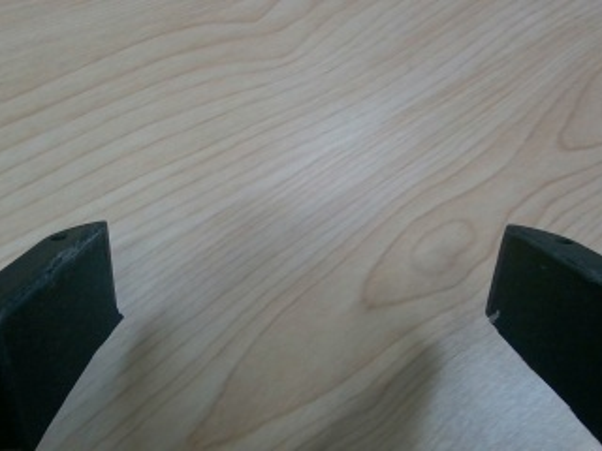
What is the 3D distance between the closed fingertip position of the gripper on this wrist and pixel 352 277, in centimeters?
1.9

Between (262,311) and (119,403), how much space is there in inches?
1.68

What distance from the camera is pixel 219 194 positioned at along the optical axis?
128 millimetres

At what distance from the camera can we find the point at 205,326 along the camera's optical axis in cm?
10.8

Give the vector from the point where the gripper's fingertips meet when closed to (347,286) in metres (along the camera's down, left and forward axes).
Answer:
(0.011, -0.013, 0.006)

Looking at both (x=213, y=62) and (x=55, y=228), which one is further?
(x=213, y=62)

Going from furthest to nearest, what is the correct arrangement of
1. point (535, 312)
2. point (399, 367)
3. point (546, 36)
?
1. point (546, 36)
2. point (399, 367)
3. point (535, 312)

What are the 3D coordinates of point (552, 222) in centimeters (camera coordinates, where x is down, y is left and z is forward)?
(-0.1, -8.1, 13.9)

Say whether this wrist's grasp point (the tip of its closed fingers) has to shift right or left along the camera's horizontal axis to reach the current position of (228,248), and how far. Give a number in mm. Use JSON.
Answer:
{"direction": "left", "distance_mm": 21}

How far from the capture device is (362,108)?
0.155 metres

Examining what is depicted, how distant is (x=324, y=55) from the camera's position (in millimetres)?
166

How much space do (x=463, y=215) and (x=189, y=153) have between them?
92 millimetres

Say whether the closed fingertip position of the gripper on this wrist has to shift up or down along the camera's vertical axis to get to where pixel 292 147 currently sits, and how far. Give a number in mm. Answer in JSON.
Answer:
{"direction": "up", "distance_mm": 33}

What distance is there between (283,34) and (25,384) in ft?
0.511

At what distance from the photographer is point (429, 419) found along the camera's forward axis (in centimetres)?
10.5

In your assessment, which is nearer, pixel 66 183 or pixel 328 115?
pixel 66 183

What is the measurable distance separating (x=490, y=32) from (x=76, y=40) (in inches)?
6.85

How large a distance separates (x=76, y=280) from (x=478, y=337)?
0.104 m

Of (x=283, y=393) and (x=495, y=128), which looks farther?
(x=495, y=128)

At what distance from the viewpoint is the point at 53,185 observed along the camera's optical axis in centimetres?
12.2

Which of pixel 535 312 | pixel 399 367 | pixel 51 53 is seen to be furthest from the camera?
pixel 51 53

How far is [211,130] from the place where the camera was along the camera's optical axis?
0.460 ft

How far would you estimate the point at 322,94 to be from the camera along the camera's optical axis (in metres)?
0.155

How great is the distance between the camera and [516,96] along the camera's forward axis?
6.55 inches

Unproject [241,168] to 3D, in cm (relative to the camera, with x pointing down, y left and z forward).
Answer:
(-1.9, 2.0, 13.4)

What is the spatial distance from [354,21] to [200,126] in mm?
88

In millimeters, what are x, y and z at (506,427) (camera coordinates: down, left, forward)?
(51, -51, 107)
